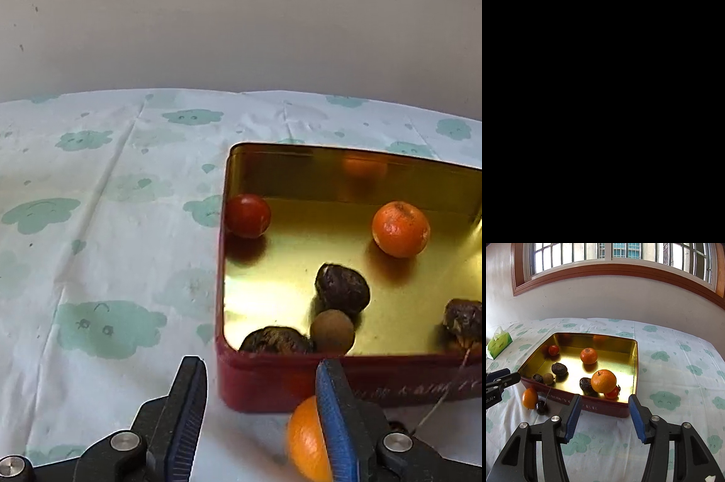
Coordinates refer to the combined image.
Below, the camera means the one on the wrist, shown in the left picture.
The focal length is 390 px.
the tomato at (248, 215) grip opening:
0.032 m
